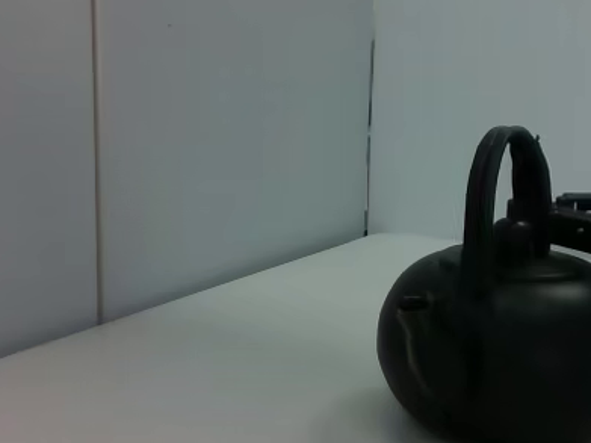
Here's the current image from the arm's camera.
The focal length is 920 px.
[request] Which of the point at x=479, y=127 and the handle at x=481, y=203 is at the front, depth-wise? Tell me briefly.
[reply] The handle at x=481, y=203, by the look of it.
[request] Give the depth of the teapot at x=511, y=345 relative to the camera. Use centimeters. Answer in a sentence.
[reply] It's roughly 40.2 cm from the lens.
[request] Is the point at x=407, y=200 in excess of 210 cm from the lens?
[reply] No
